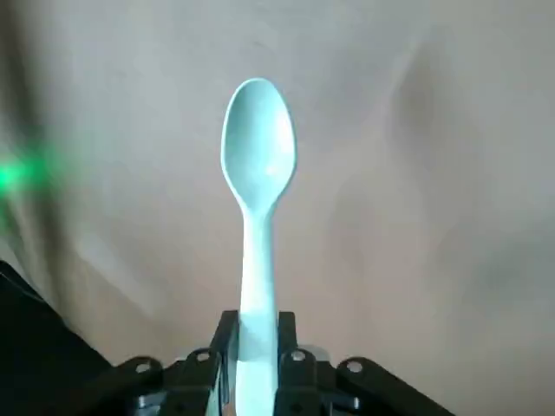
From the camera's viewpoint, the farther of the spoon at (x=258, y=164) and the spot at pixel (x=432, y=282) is the spot at pixel (x=432, y=282).
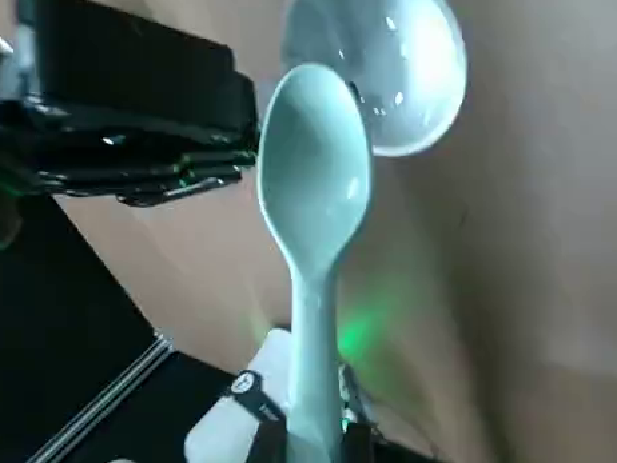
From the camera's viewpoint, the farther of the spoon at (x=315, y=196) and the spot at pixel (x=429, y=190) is the spot at pixel (x=429, y=190).
